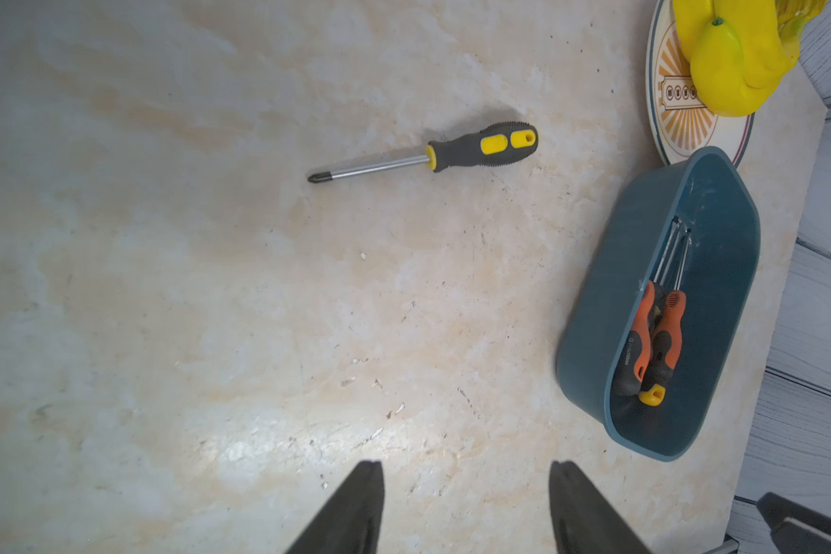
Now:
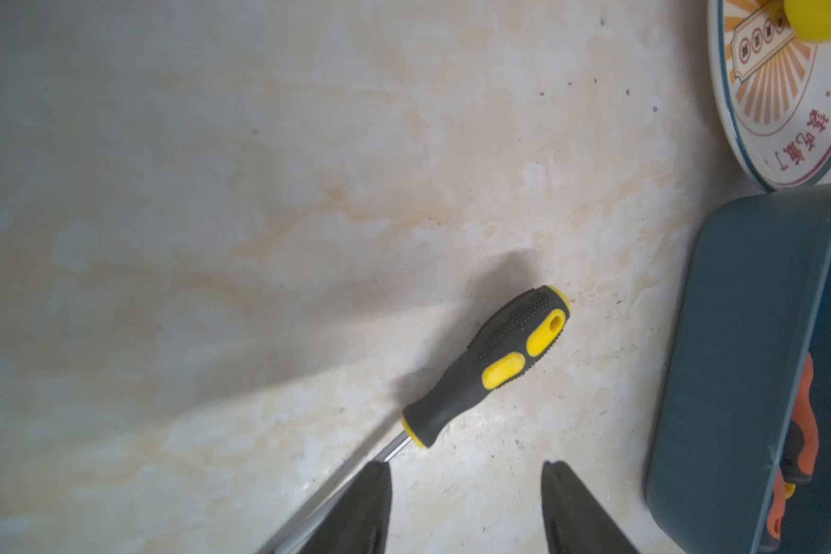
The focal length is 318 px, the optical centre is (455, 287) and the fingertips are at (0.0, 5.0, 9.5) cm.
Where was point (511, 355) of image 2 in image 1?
[500, 136]
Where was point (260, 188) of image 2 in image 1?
out of view
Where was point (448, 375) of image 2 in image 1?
[459, 138]
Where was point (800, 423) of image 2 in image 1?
[670, 331]
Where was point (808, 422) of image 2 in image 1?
[675, 332]
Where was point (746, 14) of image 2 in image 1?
[673, 74]
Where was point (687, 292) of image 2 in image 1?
[613, 221]
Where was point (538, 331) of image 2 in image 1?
[519, 133]
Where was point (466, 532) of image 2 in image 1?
[432, 274]
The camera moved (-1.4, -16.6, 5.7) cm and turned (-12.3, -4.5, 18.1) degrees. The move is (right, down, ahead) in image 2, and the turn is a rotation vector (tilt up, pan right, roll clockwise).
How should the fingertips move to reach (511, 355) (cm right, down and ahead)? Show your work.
In image 1: (500, 136)
Lens distortion: small
Corrected for the turn = (500, 136) rotated by (12.3, 4.5, -18.1) degrees = (465, 28)
Parallax in y = 28 - 355 = -327 px
Pixels from centre = 28 - 287 = -259 px
Depth = (focal length * move down - pixels from centre * move ahead) / parallax = (318 * (-16.6) - (-259) * 5.7) / (-327) = (-5278.8 - (-1476.3)) / (-327) = -3802.5 / (-327) = 11.6 cm
Right of the camera ≈ 2.0 cm
Down from the camera ≈ 2.3 cm
From the fingertips = (right, down, depth) - fingertips = (2.0, 2.3, 11.6) - (0.0, 5.0, 9.5) = (2.0, -2.7, 2.1) cm
If I closed now, would that point be between the fingertips? no
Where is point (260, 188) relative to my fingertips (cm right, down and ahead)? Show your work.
In image 1: out of view, so can't triangulate
Depth ≈ 9.8 cm
Right of the camera ≈ -6.0 cm
Down from the camera ≈ -2.9 cm
From the fingertips = (right, down, depth) - fingertips = (-6.0, -2.9, 9.8) - (0.0, 5.0, 9.5) = (-6.0, -7.9, 0.3) cm
If I closed now, would that point be between the fingertips? no
